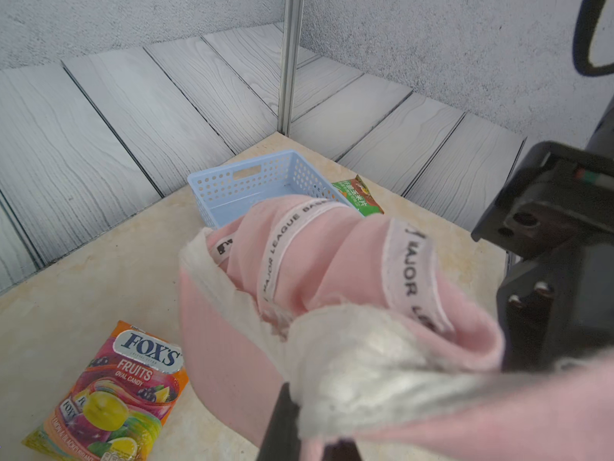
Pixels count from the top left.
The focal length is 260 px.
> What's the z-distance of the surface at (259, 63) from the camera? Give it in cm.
63.8cm
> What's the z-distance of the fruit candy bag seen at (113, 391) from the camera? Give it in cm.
28.7cm
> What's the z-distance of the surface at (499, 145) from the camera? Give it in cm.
58.2cm
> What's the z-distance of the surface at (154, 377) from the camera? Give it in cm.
30.6cm
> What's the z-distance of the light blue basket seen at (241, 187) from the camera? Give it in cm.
56.7cm
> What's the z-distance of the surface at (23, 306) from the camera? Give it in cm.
35.2cm
